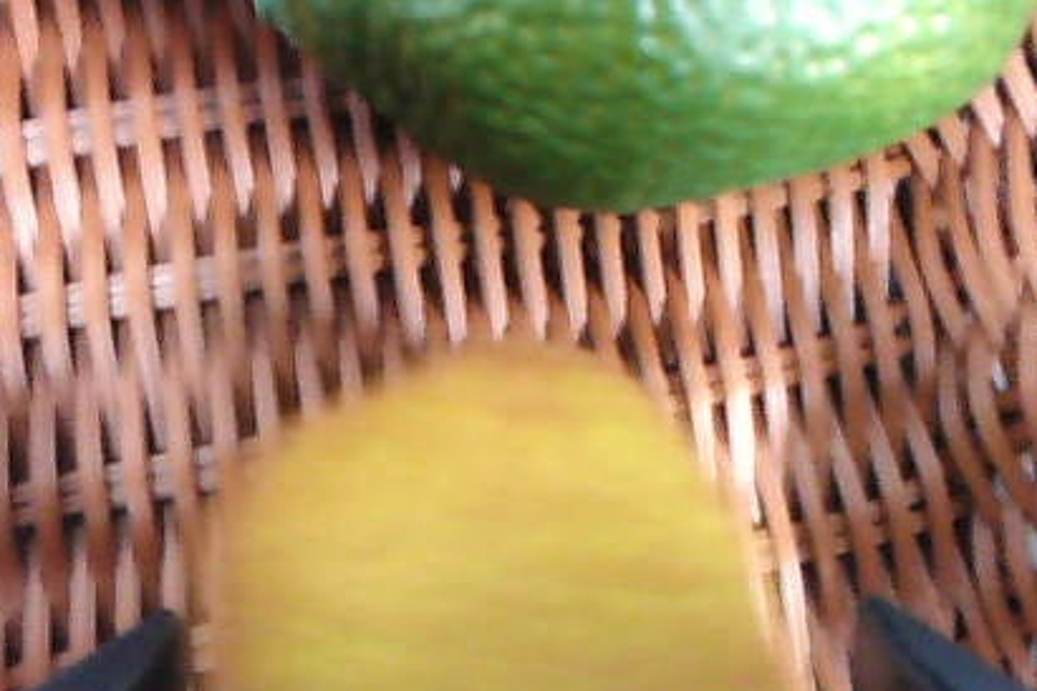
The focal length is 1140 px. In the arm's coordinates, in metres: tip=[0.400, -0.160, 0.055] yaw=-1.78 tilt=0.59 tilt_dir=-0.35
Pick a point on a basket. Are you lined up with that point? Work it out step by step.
Basket: pixel (49, 235)
Going straight down, the gripper lands at: (535, 637)
Offset right in the picture: about -0.060 m
Offset up in the picture: about 0.050 m
Picture right, in the arm's axes = (cos(yaw), sin(yaw)) = (cos(-1.78), sin(-1.78)) = (-0.208, -0.978)
Picture up, in the arm's axes = (-sin(yaw), cos(yaw)) = (0.978, -0.208)
Move = offset right * picture right + offset up * picture up = -0.060 * (-0.208, -0.978) + 0.050 * (0.978, -0.208) = (0.061, 0.048) m
Target = tip + move = (0.400, -0.160) + (0.061, 0.048) = (0.461, -0.112) m
Length of the move = sqrt(0.061^2 + 0.048^2) = 0.078 m
Lined up (within 0.02 m)? 0.078 >= 0.02, so no
